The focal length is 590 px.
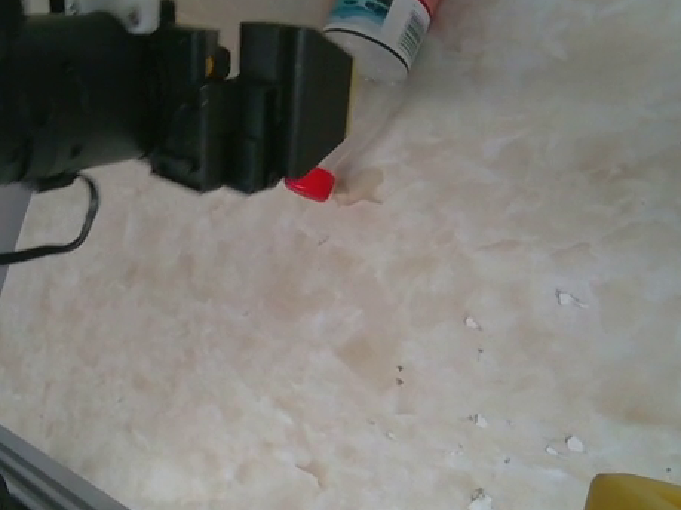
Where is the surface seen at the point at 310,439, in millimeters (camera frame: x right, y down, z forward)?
(-19, 120, 373)

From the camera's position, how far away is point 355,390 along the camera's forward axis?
1.197 ft

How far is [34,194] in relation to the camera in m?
0.717

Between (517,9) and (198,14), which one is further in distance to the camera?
(517,9)

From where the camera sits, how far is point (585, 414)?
0.287 meters

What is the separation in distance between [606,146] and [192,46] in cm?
22.4

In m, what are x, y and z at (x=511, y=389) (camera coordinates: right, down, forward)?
(0.089, 0.071, 0.311)

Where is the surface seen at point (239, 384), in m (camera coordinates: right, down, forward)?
(-0.075, 0.096, 0.422)

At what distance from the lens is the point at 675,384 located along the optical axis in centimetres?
27.0

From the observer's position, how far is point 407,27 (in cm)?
37.5

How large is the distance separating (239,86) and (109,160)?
0.187 feet

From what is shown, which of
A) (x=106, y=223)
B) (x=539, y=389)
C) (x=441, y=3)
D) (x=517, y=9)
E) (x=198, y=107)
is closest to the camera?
(x=198, y=107)

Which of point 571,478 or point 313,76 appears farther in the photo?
point 571,478

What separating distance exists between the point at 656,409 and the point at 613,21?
0.210m

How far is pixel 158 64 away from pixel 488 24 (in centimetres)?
24.7

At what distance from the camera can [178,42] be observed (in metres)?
0.207

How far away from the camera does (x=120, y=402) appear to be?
1.633 ft

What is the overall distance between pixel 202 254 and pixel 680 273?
0.343 meters

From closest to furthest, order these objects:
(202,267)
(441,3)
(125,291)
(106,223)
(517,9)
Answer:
(517,9) < (441,3) < (202,267) < (125,291) < (106,223)

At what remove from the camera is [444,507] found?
31.2 centimetres

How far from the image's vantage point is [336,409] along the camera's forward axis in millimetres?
369

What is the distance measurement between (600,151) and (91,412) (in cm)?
46.3

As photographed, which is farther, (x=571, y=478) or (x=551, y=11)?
(x=551, y=11)
